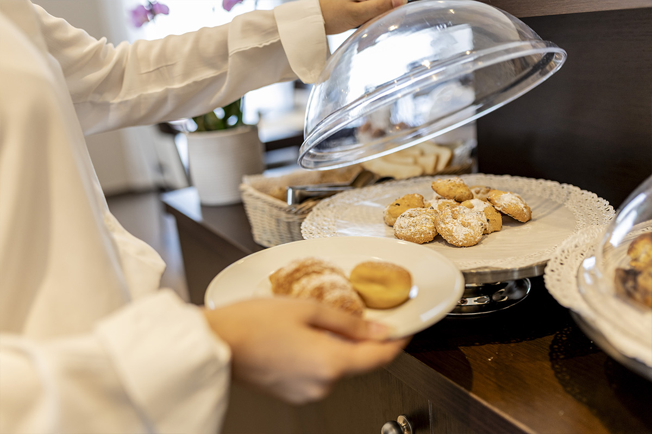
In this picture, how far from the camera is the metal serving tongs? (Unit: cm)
106.5

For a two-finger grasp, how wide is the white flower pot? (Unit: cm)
15.6

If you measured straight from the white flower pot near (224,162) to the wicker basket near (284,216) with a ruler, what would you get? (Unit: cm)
31.4

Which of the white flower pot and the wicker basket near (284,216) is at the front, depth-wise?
wicker basket

